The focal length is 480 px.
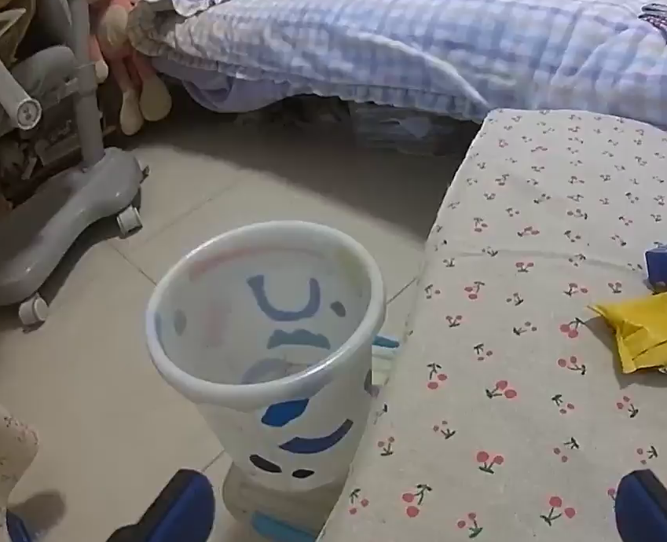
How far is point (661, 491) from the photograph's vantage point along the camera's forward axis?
7.6cm

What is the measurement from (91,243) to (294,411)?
993 millimetres

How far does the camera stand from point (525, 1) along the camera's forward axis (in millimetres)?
628

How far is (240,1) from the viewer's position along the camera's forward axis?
3.629 feet

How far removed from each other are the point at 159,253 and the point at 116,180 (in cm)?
29.0

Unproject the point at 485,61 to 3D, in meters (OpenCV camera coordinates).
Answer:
(0.214, -0.324, 0.661)

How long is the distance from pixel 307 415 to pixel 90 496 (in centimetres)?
46.7

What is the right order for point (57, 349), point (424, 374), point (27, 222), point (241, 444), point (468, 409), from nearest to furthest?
1. point (468, 409)
2. point (424, 374)
3. point (241, 444)
4. point (57, 349)
5. point (27, 222)

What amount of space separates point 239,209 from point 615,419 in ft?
3.162

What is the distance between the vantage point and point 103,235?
1121 millimetres

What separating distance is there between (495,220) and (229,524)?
0.461 metres

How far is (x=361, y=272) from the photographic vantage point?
0.385 metres

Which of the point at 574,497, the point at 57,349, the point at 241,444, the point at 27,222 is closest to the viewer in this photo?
the point at 574,497

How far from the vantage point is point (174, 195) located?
120.0 cm

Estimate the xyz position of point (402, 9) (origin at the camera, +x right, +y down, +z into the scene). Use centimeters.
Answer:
(10.1, -46.6, 76.0)

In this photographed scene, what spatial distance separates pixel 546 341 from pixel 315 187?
877mm

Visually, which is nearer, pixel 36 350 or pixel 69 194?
pixel 36 350

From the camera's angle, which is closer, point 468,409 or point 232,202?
point 468,409

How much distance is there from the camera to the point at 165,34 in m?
1.255

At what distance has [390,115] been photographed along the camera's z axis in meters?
1.100

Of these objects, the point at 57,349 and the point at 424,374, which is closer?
the point at 424,374

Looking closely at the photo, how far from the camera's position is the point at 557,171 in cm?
41.7

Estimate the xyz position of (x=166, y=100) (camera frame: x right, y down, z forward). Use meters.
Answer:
(-0.567, -0.575, 1.481)
